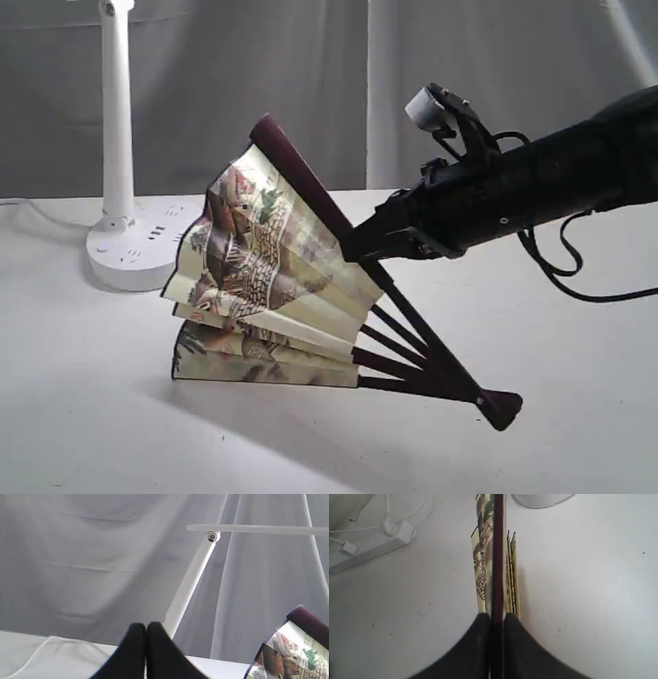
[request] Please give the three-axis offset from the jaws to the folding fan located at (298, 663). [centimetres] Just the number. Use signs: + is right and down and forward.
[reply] [22.1, 18.9, 23.4]
